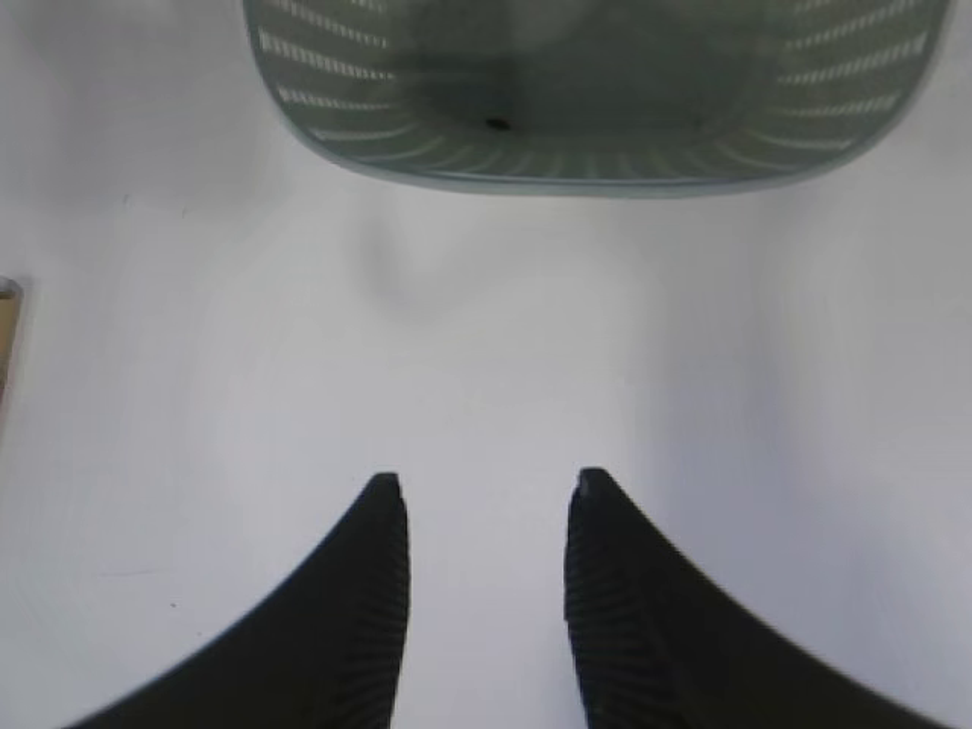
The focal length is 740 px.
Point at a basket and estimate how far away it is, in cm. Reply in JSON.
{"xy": [593, 146], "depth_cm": 24.0}
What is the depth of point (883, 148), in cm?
23.7
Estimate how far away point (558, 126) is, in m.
0.247
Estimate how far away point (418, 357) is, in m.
0.268
